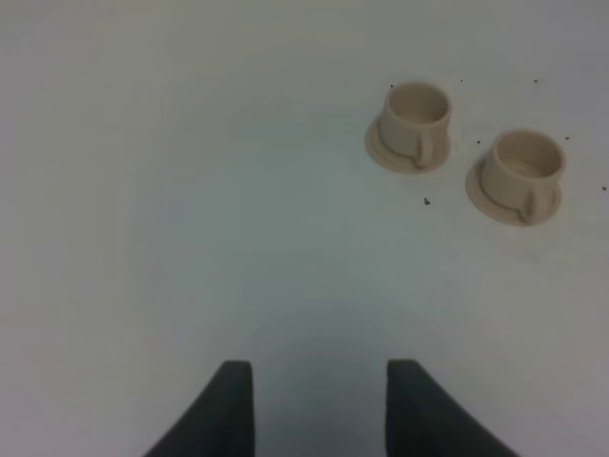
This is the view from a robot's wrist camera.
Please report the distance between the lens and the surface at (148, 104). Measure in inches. 20.6 in.
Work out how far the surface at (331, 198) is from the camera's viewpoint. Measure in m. 0.462 m or so.
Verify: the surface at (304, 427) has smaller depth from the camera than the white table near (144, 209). Yes
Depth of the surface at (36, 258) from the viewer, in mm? 427 mm.
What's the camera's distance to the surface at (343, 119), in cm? About 51.4 cm from the camera.
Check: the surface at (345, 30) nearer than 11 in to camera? No
